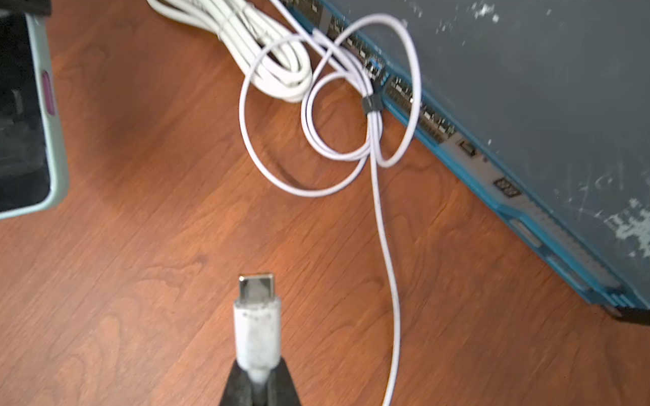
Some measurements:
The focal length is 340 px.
Is the gap between the camera and the spot at pixel (500, 117) smaller than 0.33 m? (yes/no)
Answer: Yes
Based on this photo, what's the distance between the white-flecked dark grey box near (554, 72) and the red-brown woodgrain table near (107, 334)?
Answer: 0.367 m
How far away does the red-brown woodgrain table near (107, 334) sit from the point where this was shot?
Answer: 0.224 m
quick q: the spot at pixel (83, 192) farther from cam than the spot at pixel (567, 68)? (yes/no)
Answer: No
How far is the spot at pixel (477, 78) from me, looking through this camera?
Answer: 0.265 m
How far away does the white-flecked dark grey box near (554, 72) sit from the point where this was shot?
Answer: 0.275 m
What's the camera's distance to the spot at pixel (164, 218)?
Answer: 0.245 m
How far away from the viewer does the spot at pixel (294, 84) sit?
Answer: 0.266 m
